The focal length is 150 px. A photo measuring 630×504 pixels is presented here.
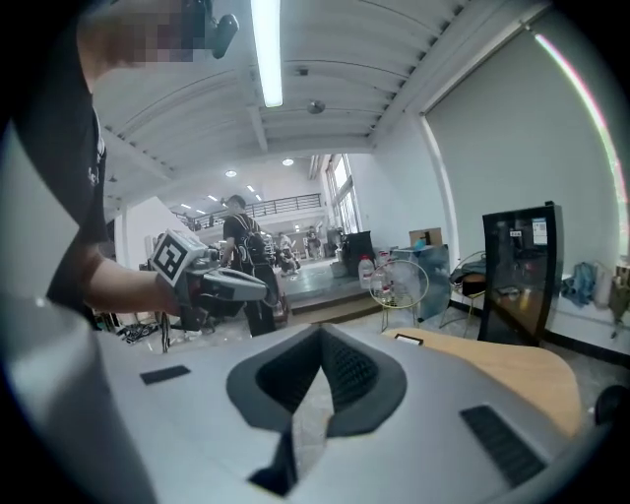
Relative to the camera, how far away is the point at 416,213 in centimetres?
186.6

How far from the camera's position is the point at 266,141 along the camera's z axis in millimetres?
1899

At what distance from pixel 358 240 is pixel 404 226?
0.874 meters

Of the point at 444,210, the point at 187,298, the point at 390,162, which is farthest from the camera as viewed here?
the point at 390,162

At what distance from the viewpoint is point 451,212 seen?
1.410 m

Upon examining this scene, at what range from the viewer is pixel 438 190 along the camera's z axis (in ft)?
4.640

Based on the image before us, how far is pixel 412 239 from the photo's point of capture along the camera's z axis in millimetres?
2023

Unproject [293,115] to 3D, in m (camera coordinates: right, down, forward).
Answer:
(-0.385, -1.927, 1.648)

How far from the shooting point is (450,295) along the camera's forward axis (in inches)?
57.34

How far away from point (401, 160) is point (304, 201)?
459.6cm

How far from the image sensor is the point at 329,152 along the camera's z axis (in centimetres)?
238.1

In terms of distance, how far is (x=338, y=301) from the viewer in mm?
2155

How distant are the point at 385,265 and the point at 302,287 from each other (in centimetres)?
153.7

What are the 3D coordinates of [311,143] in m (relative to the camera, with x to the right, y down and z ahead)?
(-0.162, -1.866, 2.221)

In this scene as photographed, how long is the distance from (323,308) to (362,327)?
684mm

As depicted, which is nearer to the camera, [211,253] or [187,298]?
[187,298]

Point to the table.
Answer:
(492, 369)

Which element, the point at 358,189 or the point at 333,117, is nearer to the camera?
the point at 333,117
